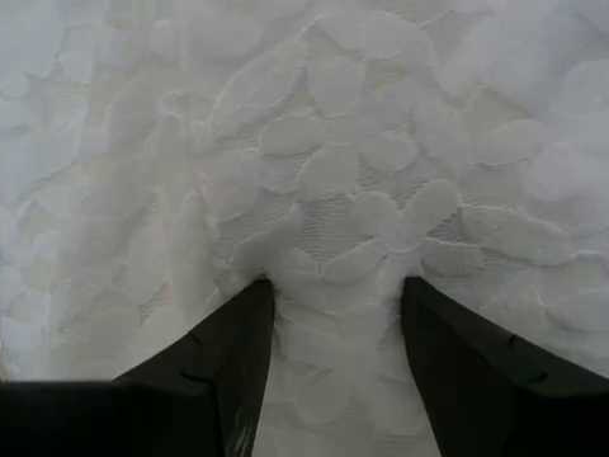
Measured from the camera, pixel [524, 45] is 8.2 cm away.
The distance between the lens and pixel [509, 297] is 9.0 cm.
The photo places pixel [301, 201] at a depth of 9.3 cm.
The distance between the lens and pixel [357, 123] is 9.0 cm.
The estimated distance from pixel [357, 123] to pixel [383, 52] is 1.6 cm.
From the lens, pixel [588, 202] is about 8.3 cm away.
